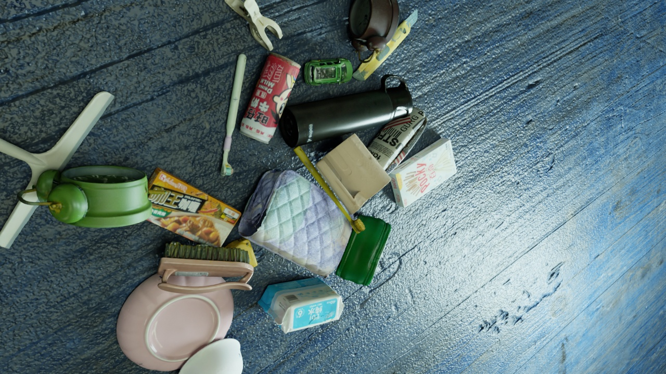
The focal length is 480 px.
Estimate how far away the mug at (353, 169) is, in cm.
82.1
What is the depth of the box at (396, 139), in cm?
91.1
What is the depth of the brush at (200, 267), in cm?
74.6
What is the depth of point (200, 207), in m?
0.73
